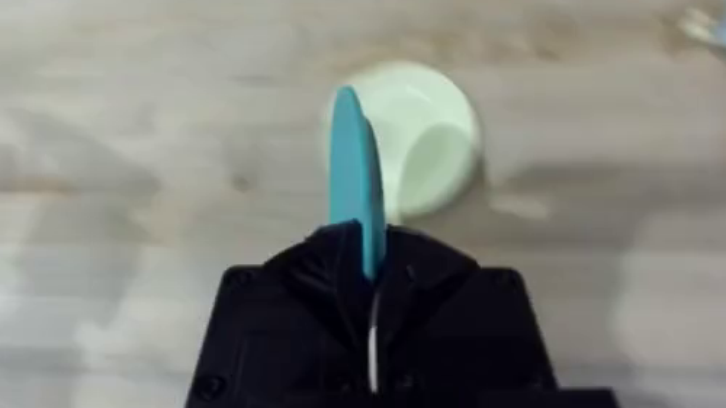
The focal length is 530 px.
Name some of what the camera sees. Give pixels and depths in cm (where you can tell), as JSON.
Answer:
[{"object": "turquoise plate", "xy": [356, 170]}, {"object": "cream plate", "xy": [407, 137], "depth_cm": 39.6}, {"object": "dish rack", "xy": [709, 29], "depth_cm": 33.8}]

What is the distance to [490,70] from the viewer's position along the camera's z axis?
386mm

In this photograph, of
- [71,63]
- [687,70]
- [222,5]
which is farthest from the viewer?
[71,63]

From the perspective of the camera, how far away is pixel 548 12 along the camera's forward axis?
0.38 m

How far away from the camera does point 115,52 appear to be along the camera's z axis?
463 millimetres

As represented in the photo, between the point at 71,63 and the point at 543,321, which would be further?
the point at 71,63

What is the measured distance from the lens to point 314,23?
1.380 feet

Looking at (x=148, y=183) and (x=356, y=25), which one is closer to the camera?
(x=356, y=25)

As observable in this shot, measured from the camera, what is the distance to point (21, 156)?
48.1cm

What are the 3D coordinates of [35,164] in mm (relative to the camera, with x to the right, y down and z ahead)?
(-293, -35, 477)

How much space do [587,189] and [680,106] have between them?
0.08 metres

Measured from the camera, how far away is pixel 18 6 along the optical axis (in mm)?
492

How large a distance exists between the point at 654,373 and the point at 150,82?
0.45 metres

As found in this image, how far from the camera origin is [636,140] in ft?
1.19

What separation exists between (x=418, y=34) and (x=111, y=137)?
27.6 cm

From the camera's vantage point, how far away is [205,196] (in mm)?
436

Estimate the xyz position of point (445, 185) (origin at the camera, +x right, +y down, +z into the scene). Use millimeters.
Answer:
(59, -14, 384)

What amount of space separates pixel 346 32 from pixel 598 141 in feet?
0.67
